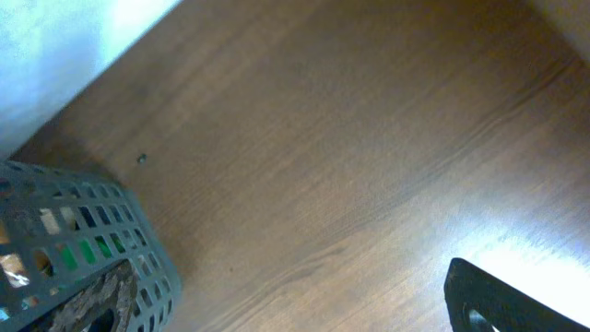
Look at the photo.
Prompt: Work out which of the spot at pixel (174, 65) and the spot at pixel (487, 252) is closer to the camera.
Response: spot at pixel (487, 252)

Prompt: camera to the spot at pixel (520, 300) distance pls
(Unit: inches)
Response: 2.6

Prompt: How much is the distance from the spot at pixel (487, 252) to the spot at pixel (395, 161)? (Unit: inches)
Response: 6.3

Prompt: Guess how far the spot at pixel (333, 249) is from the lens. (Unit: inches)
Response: 15.6

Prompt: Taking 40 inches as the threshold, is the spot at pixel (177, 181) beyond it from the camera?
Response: nope

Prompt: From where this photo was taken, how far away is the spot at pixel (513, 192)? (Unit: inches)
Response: 14.5

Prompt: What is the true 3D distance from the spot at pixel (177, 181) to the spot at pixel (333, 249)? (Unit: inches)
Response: 9.4

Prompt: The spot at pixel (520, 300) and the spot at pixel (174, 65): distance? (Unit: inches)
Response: 18.2

